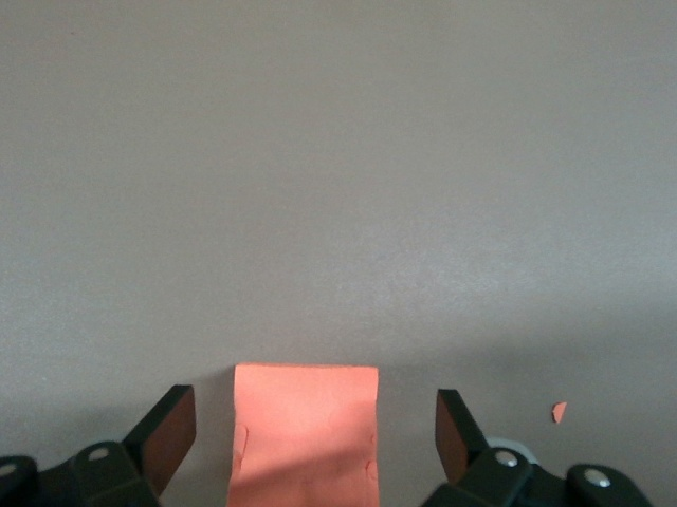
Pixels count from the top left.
Now determine: pixel (128, 297) or pixel (347, 409), which is farther from the camera?
=> Pixel (128, 297).
Would you say pixel (548, 66) is behind pixel (59, 432), depth-wise, from the camera's view? (Y/N)
=> Y.
what depth is pixel (140, 214) at
In centimeters, please.
=> Around 21.9 cm.
If you stretched a string from pixel (128, 297) straight to pixel (59, 432), how long would it be in centimeters?
=> Around 6.8 cm.
